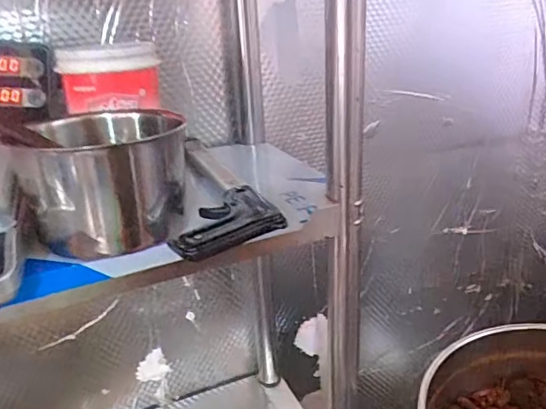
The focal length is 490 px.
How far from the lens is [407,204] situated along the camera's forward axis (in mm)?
967

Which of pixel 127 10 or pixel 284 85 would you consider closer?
pixel 127 10

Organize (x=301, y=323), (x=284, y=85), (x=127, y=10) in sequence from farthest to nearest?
(x=301, y=323) > (x=284, y=85) > (x=127, y=10)

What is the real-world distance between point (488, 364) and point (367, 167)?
1.314 ft

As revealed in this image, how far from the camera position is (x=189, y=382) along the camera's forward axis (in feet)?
2.898

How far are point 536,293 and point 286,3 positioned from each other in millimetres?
900

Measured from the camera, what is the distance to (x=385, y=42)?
825 mm

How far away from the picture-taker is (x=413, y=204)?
97.3cm

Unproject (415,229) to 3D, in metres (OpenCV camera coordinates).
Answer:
(0.293, 0.052, 1.003)

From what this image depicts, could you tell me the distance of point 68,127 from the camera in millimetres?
456

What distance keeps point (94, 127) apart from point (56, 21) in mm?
209

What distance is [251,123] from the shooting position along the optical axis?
755 mm

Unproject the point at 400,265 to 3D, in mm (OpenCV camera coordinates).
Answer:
(271, 129, 1033)

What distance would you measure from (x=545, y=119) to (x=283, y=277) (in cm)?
64.5

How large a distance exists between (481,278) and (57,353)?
918mm

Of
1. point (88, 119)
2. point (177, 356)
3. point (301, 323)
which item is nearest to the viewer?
point (88, 119)

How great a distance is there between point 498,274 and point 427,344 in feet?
0.771

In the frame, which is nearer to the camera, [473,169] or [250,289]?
[250,289]

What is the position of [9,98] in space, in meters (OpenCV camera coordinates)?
(-0.284, -0.114, 0.525)

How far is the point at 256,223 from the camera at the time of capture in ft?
1.394

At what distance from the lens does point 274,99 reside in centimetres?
76.5

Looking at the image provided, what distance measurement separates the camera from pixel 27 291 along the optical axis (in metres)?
0.386

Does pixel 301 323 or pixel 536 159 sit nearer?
pixel 301 323
